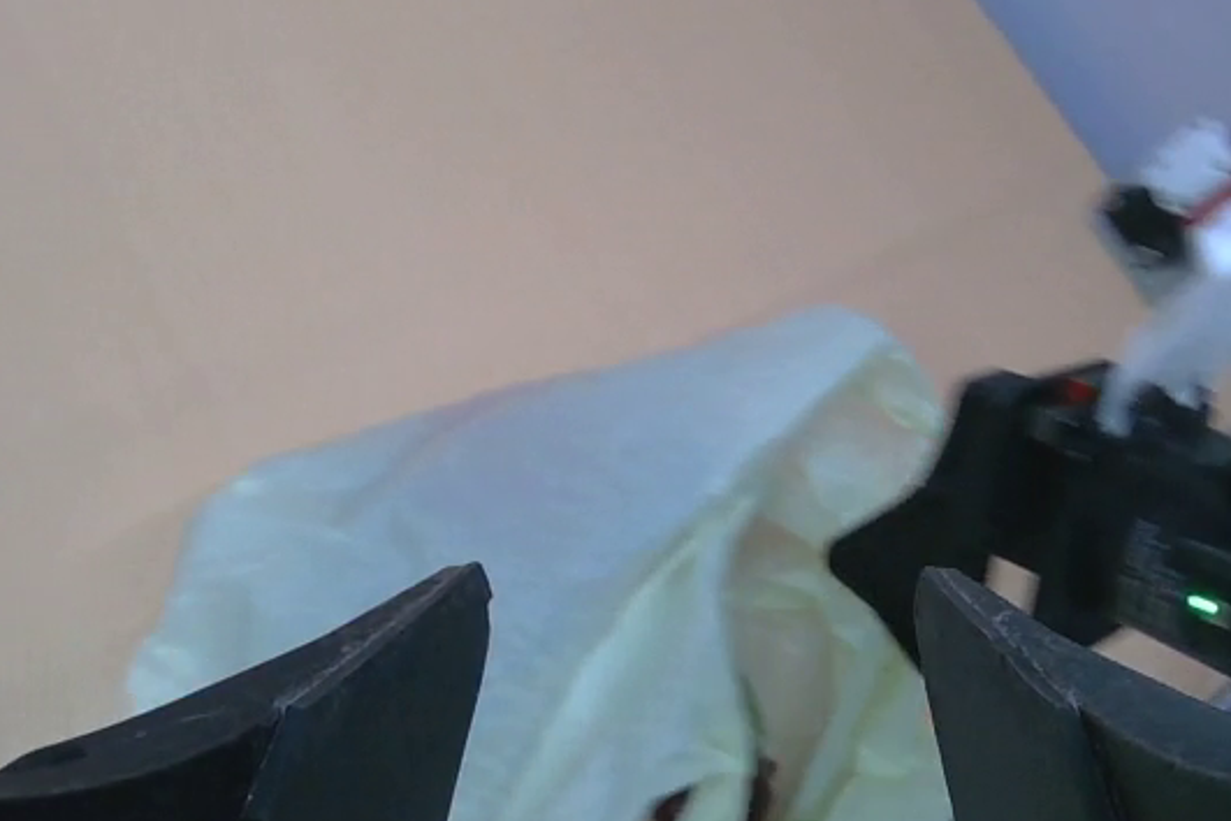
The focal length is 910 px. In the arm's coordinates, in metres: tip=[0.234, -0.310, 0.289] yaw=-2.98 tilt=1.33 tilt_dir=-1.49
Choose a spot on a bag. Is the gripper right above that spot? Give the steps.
Bag: pixel (654, 615)
Spot straight below the gripper: (518, 782)
Offset right in the image ≈ 0.031 m
Offset up in the image ≈ 0.045 m
Image right, in the arm's axes = (cos(yaw), sin(yaw)) = (cos(-2.98), sin(-2.98)) = (-0.987, -0.161)
Image up, in the arm's axes = (-sin(yaw), cos(yaw)) = (0.161, -0.987)
Move = offset right · image right + offset up · image up = 0.031 · (-0.987, -0.161) + 0.045 · (0.161, -0.987) = (-0.023, -0.049) m
Goal = tip + move = (0.234, -0.310) + (-0.023, -0.049) = (0.211, -0.359) m
Length of the move = √((-0.023)² + (-0.049)²) = 0.054 m
Lined up (within 0.02 m)? 0.054 ≥ 0.02, so no
